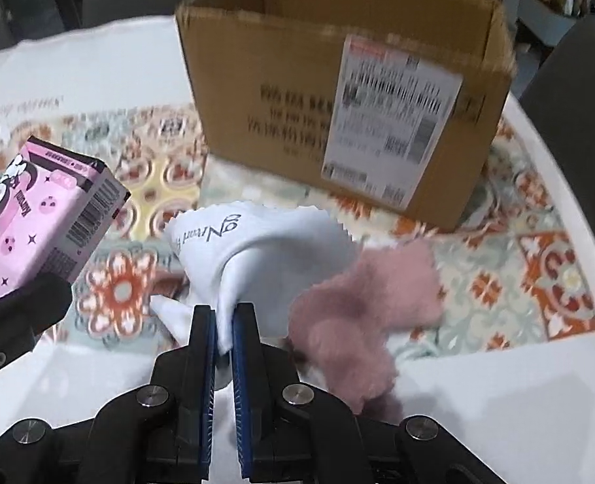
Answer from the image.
- which one closer to camera, point (352,380) or the cloth at (254,242)?
- The cloth at (254,242).
- Point (309,311) further away than point (110,292)? True or false?
- False.
- Point (361,362) vs point (227,307): is the first one farther from the camera? True or false?
- True.
- Work out which of point (500,71) and point (539,10) is closer to the camera.
- Point (500,71).
- Roughly how far is the cloth at (254,242) from point (309,311) in the actual scene (centimetres)? No need to be exact.
- 11 cm.
